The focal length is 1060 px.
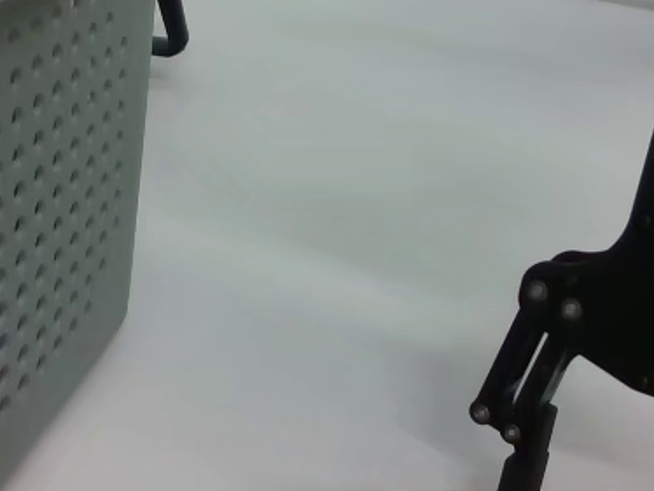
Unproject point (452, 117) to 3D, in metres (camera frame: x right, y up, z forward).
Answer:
(0.068, 0.069, 0.580)

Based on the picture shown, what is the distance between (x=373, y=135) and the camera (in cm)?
55.1

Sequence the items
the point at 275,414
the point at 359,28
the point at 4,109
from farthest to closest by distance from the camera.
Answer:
the point at 359,28
the point at 275,414
the point at 4,109

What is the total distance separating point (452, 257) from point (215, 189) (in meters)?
0.11

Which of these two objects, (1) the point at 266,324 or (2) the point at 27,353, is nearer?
(2) the point at 27,353

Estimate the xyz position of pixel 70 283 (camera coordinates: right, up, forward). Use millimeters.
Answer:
(-75, -11, 309)

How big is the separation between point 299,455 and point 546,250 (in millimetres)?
177

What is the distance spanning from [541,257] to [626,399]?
3.65 inches

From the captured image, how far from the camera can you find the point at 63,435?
0.33 m

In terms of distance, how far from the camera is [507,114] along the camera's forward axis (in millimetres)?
594

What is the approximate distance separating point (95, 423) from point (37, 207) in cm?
8.9

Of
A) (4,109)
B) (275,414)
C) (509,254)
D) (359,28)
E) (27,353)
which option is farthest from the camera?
(359,28)

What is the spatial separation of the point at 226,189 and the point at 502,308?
13.7cm

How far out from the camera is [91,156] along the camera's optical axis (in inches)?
11.83

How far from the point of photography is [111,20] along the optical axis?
291mm

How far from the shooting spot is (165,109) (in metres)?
0.55

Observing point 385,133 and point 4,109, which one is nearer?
point 4,109

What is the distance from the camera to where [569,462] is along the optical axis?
35.1cm

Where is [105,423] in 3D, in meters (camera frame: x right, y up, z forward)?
(-0.070, -0.056, 0.337)

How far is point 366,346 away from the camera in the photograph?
1.279 ft

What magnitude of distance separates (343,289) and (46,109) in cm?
18.2

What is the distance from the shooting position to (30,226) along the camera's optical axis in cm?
27.3

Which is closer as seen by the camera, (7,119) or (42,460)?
(7,119)
